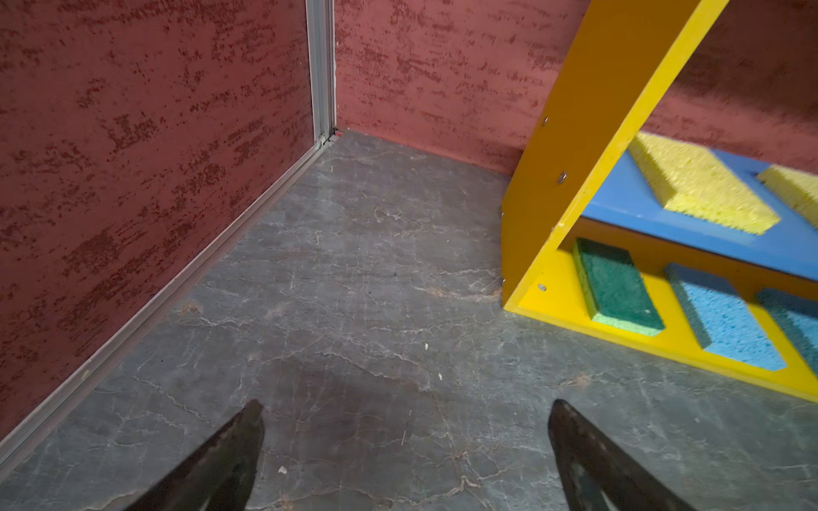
The end effector points straight at the sponge seen at (697,188) after shifting 0.24 m to the right and 0.03 m up.
Only counting the approach direction, the sponge seen at (697,188) is forward of the fingertip plane by 0.16 m.
